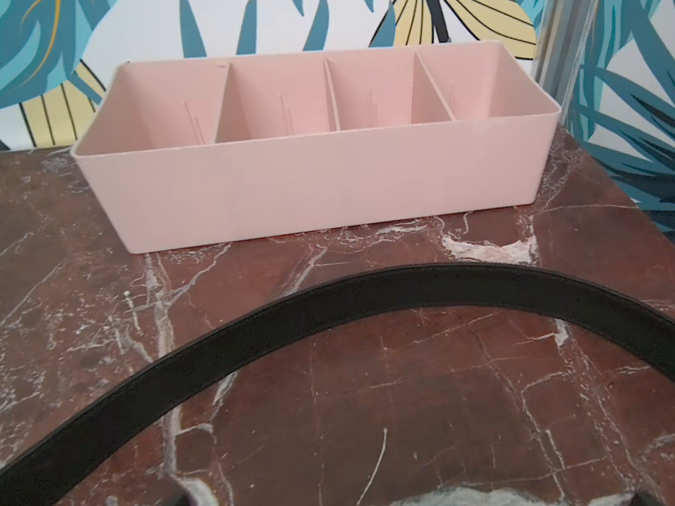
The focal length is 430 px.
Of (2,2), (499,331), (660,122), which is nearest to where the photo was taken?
(499,331)

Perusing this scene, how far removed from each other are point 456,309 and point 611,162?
0.866 feet

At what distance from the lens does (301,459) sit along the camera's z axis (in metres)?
0.201

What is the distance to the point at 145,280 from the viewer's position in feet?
0.949

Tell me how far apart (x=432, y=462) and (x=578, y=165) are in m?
0.269

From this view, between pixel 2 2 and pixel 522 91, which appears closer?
pixel 522 91

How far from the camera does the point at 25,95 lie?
16.64 inches

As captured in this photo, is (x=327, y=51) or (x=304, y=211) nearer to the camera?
(x=304, y=211)

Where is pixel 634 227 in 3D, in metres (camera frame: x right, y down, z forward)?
(0.217, -0.018, 0.283)

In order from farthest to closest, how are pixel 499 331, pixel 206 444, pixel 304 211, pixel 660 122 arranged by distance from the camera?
pixel 660 122 → pixel 304 211 → pixel 499 331 → pixel 206 444

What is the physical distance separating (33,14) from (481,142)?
36.3 cm

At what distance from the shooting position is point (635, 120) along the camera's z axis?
347mm

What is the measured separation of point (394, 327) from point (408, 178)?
0.312ft

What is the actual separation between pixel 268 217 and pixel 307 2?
21.3cm

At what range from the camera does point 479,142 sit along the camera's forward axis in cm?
26.9

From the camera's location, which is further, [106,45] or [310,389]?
[106,45]

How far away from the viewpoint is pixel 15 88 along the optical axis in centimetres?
41.8

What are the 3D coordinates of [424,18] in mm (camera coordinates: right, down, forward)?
(87, -210, 413)

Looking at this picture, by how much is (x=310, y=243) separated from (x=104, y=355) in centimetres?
13.0

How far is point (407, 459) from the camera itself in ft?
0.635

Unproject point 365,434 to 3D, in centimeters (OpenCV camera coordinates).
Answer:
(1.5, 8.2, 20.5)

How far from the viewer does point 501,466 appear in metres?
0.186

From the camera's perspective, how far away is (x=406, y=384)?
22.0 cm
